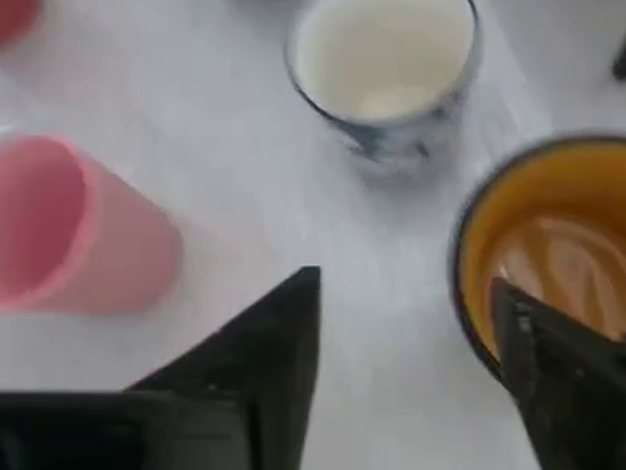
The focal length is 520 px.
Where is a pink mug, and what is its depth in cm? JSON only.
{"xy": [53, 240], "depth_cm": 31.3}
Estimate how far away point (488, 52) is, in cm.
33.2
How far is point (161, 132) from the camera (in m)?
0.362
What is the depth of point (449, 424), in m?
0.273
